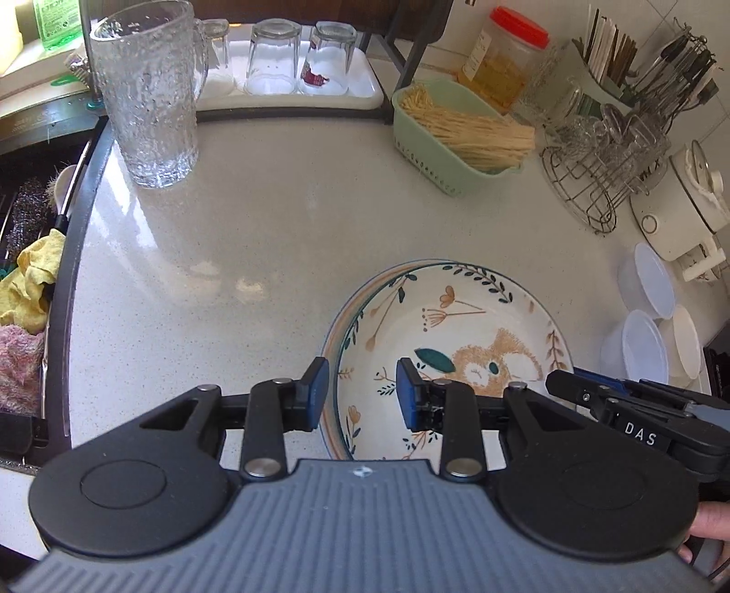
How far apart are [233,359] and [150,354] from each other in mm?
63

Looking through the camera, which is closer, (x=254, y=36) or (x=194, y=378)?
(x=194, y=378)

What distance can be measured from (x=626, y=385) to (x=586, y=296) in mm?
193

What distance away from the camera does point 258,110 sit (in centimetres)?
31.4

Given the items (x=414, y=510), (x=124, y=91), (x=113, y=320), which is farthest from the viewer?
(x=113, y=320)

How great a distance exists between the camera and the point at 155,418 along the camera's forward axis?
7.2 cm

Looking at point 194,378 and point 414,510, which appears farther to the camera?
point 194,378

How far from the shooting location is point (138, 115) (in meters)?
0.188

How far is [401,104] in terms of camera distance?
1.012ft

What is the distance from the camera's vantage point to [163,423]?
0.073 metres

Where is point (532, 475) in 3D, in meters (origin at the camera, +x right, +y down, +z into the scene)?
(0.033, 0.037, 0.053)

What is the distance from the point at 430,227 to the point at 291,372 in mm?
185

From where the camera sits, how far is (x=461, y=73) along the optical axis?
0.437m

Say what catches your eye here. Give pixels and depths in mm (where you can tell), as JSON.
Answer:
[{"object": "plate", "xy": [336, 329]}, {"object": "counter", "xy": [256, 237], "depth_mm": 265}, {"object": "bowl", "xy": [456, 338], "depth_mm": 242}]

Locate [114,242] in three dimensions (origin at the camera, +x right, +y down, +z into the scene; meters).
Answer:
(-0.209, -0.036, 0.229)

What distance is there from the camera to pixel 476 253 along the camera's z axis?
0.322 m

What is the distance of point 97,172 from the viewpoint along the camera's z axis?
247 mm

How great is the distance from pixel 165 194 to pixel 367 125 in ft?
0.749
